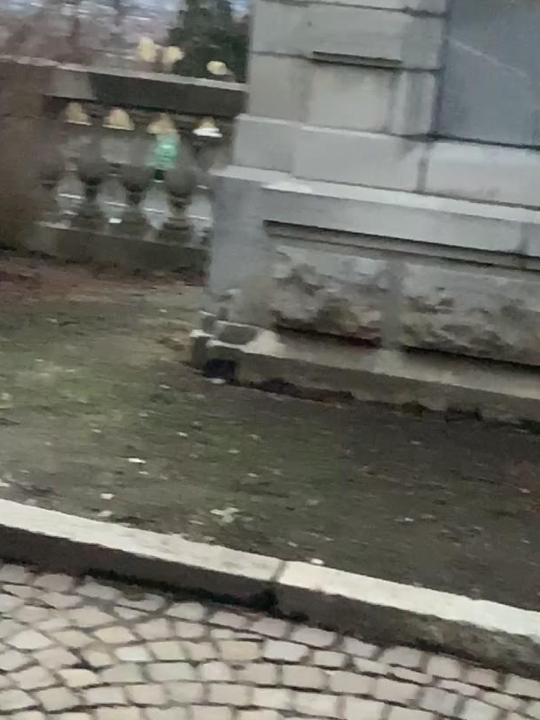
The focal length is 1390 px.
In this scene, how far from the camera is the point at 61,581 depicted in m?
3.52

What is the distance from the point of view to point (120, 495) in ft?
12.9

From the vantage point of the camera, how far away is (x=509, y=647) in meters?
3.33

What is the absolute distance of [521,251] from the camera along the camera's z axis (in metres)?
4.86

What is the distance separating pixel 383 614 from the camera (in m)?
3.41

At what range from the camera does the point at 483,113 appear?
16.3 feet

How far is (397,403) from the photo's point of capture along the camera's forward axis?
4.95 meters

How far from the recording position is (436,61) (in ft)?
16.2

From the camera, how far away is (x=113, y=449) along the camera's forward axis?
4.27 metres
